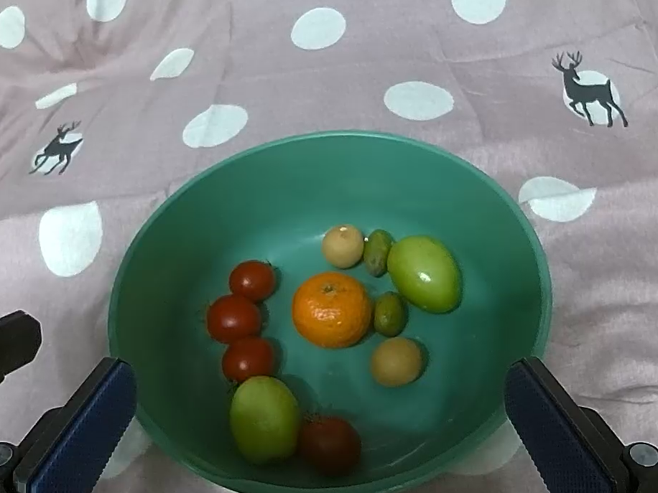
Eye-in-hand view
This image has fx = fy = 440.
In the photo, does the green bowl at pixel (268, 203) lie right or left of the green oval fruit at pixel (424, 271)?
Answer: left
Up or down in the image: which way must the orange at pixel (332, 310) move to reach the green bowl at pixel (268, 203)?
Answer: up
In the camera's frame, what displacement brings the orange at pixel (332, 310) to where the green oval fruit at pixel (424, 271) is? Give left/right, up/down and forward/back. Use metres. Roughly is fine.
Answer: right by 0.05; up by 0.02; forward by 0.02
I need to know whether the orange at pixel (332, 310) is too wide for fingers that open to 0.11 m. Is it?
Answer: no
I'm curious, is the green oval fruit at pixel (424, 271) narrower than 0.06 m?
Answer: yes
